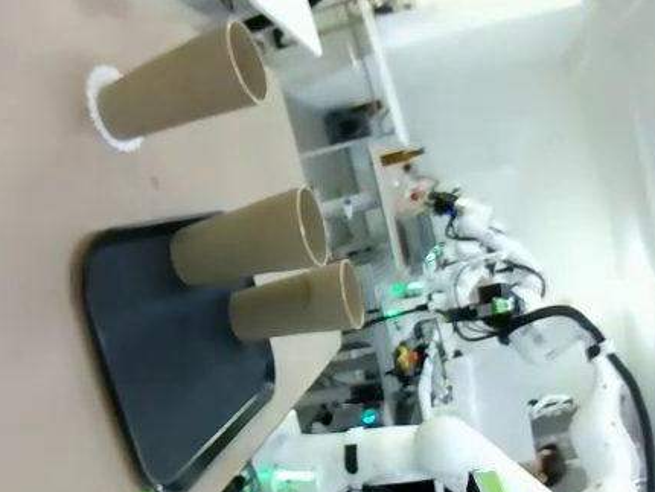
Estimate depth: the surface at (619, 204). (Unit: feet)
14.6
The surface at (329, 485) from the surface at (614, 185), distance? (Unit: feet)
14.6
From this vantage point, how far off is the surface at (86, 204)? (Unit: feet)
1.6
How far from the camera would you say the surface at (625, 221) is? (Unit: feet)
14.4
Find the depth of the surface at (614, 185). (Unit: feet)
14.7
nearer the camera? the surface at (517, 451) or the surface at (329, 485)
surface at (329, 485)
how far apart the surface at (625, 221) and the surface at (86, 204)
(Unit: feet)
15.8
